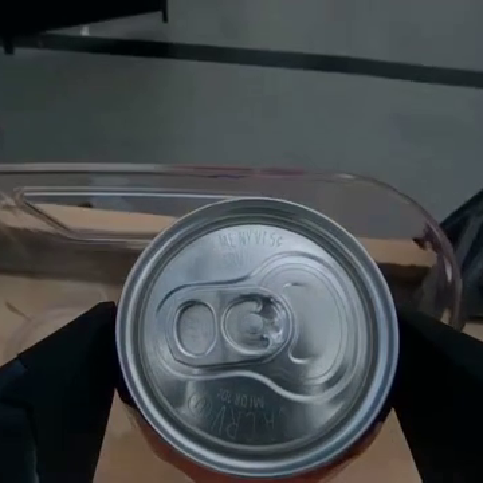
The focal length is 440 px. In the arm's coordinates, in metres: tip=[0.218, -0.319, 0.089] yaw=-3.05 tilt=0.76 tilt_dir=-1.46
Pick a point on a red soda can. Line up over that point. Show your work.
Red soda can: at (256, 329)
Going straight down, the gripper lands at: (242, 318)
Offset right in the picture ≈ 0.001 m
Offset up in the picture ≈ -0.006 m
Picture right, in the arm's axes = (cos(yaw), sin(yaw)) = (cos(-3.05), sin(-3.05)) = (-0.996, -0.091)
Picture up, in the arm's axes = (-sin(yaw), cos(yaw)) = (0.091, -0.996)
Move = offset right × picture right + offset up × picture up = 0.001 × (-0.996, -0.091) + (-0.006) × (0.091, -0.996) = (-0.002, 0.006) m
Target = tip + move = (0.218, -0.319) + (-0.002, 0.006) = (0.216, -0.313) m
Distance to move = √((-0.002)² + 0.006²) = 0.006 m
Lined up already (within 0.02 m)? 0.006 < 0.02, so yes
